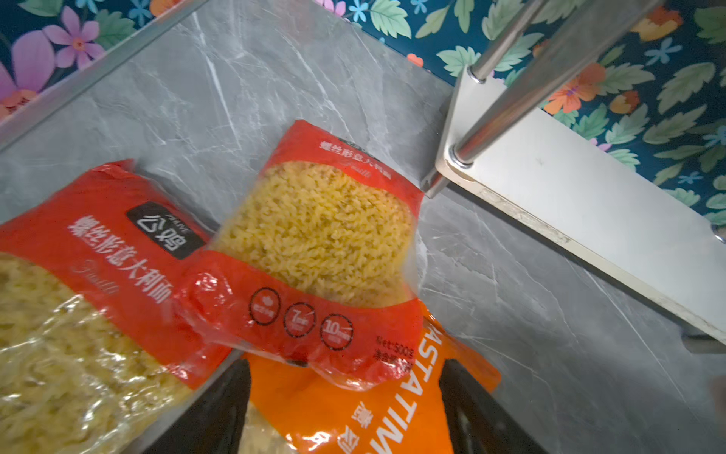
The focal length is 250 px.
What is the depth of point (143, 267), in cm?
16.4
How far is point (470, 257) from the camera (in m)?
0.31
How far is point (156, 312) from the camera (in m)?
0.16
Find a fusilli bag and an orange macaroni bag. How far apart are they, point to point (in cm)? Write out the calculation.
Fusilli bag: pixel (296, 290), depth ~ 17.4 cm
Orange macaroni bag: pixel (389, 420), depth ~ 16.6 cm
Offset in the image plane ~ 10.0 cm
Depth offset = 17.4 - 16.6 = 0.8 cm
Total distance = sqrt(offset in the image plane**2 + depth offset**2) = sqrt(10.0**2 + 0.8**2) = 10.0 cm
